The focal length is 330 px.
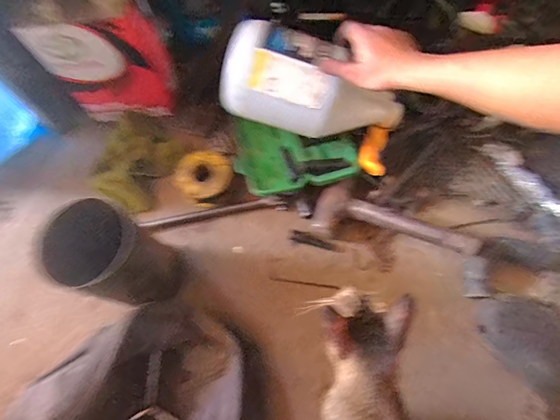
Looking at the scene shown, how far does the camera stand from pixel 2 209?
634 millimetres

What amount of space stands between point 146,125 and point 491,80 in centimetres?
59.1

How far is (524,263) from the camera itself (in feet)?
1.777

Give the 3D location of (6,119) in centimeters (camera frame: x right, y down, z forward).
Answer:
(-52.1, -17.2, 63.1)

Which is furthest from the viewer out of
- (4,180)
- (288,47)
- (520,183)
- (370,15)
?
(370,15)

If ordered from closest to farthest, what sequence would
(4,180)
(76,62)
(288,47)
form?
(288,47)
(76,62)
(4,180)

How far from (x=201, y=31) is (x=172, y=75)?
15.0cm

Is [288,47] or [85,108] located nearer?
[288,47]

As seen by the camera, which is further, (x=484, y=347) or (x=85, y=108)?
(x=85, y=108)

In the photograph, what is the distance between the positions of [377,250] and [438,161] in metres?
0.220

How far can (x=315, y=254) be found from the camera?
0.595m

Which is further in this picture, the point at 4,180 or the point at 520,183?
the point at 4,180

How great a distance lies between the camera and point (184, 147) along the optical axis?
69.1 cm

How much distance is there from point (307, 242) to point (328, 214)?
2.48 inches

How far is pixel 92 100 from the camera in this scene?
639 mm

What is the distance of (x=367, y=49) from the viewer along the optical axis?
44.3 cm

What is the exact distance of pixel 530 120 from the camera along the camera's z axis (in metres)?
0.349

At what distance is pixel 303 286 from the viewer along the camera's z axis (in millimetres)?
572

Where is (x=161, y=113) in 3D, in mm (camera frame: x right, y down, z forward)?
(-240, -197, 673)

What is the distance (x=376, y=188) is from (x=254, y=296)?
0.968 feet

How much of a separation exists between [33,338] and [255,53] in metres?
0.593

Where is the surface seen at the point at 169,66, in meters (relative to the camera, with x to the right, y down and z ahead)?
(-0.212, -0.275, 0.637)

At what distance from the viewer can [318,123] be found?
0.541 metres
